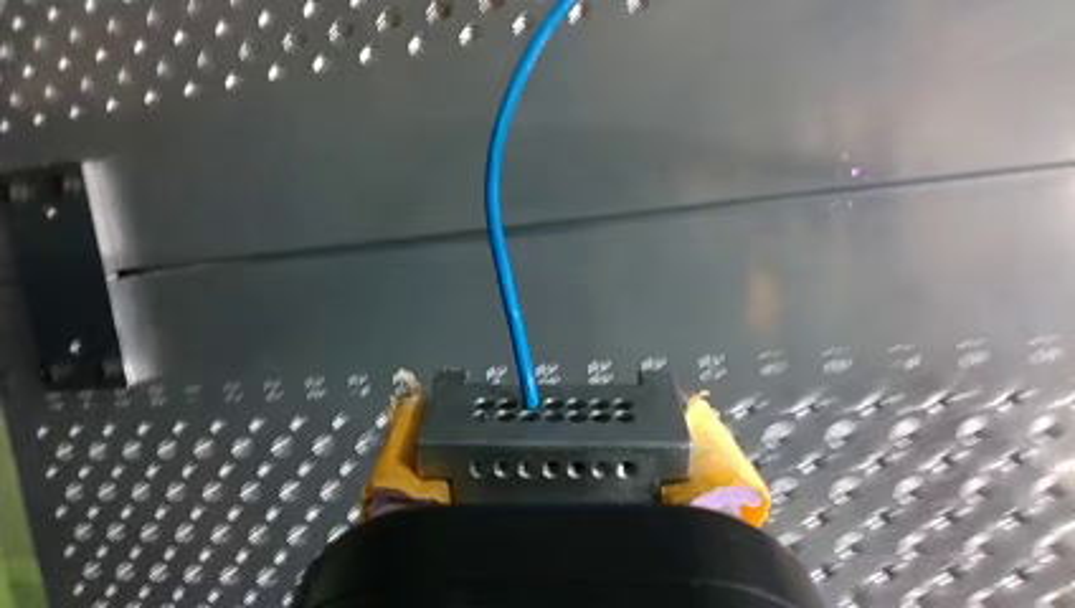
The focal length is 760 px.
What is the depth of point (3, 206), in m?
0.34
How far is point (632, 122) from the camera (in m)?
0.26
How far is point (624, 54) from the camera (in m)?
0.25
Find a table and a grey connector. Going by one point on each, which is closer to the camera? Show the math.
Table: at (888, 505), depth ≈ 25.4 cm
Grey connector: at (553, 424), depth ≈ 11.6 cm
Compare the depths: 11.6 < 25.4
Closer: grey connector
